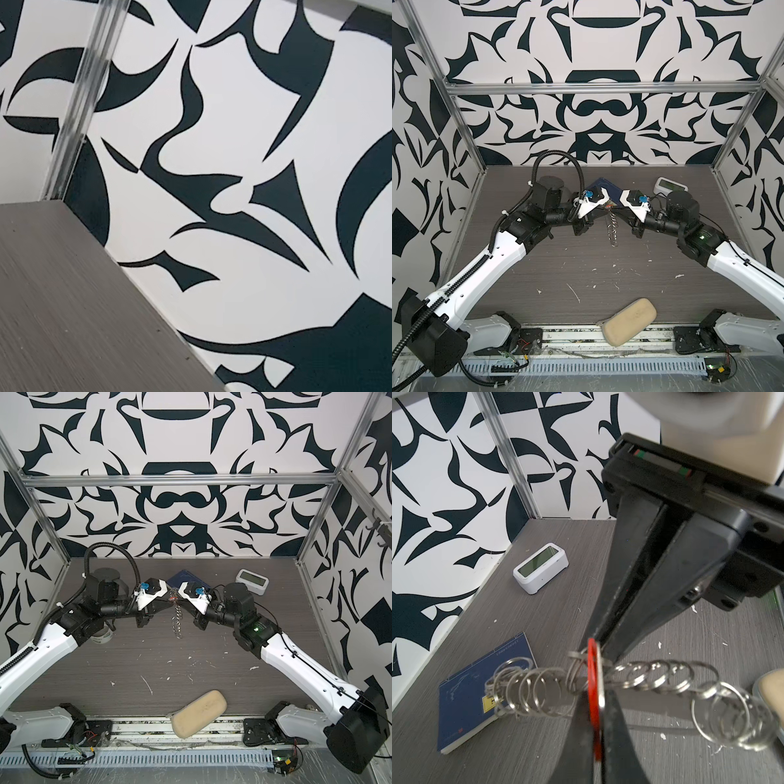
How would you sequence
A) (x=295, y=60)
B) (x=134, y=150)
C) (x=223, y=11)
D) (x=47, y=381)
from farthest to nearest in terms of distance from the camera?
(x=134, y=150) > (x=223, y=11) > (x=295, y=60) > (x=47, y=381)

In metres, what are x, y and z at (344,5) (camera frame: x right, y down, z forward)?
(0.126, -0.168, 0.600)

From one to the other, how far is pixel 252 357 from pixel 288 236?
0.486 ft

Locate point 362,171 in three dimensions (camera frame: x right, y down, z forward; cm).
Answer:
(14.8, -1.6, 59.2)

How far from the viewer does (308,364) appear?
0.614m

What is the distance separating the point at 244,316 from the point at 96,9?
47.7 cm

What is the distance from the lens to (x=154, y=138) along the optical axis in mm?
757

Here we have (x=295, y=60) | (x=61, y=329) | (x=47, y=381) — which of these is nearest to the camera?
(x=47, y=381)

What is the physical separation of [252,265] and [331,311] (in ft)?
0.327

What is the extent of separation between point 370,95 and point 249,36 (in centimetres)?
15.4

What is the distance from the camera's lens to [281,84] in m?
0.642

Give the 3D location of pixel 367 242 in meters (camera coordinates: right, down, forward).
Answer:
(0.156, 0.049, 0.587)

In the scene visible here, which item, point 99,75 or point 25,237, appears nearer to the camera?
point 25,237

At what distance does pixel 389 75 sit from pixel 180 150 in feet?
0.791

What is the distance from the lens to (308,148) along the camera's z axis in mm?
623

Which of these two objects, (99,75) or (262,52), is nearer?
(262,52)

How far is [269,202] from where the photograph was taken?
65.0 centimetres

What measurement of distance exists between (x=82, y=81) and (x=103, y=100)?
0.152 feet

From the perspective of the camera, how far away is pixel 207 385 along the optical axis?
2.053 feet

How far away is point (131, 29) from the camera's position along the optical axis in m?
0.781

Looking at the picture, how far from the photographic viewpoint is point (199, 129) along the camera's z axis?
709 millimetres

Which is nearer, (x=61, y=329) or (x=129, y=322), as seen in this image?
(x=61, y=329)

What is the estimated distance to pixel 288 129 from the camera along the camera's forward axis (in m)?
0.638
